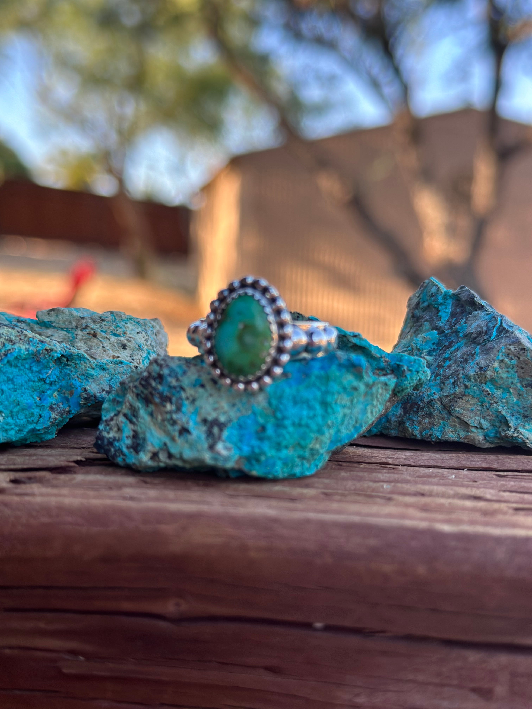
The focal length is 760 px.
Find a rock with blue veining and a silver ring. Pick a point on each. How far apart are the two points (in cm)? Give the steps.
Rock with blue veining: pixel (252, 421), depth ≈ 11.2 cm
Silver ring: pixel (256, 335), depth ≈ 11.0 cm
Gap across the image ≈ 1.3 cm
Depth gap = 11.2 − 11.0 = 0.2 cm
Distance = √(gap across the image² + depth gap²) = √(1.3² + 0.2²) = 1.3 cm
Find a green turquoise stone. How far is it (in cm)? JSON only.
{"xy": [242, 337], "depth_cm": 11.1}
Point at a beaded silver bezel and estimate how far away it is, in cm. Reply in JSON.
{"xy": [276, 329], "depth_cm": 11.0}
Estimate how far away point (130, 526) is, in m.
0.102
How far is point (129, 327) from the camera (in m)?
0.155
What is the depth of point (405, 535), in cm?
10.1
